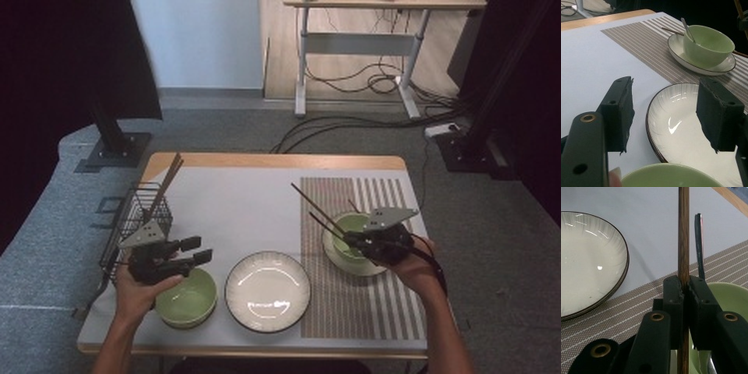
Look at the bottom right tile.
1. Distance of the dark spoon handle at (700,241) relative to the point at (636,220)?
Just about 20.6cm.
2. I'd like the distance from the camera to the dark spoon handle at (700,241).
The depth is 17.7cm.
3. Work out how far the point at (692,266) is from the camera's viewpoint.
I'd say 29.4cm.
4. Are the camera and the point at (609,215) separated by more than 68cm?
no
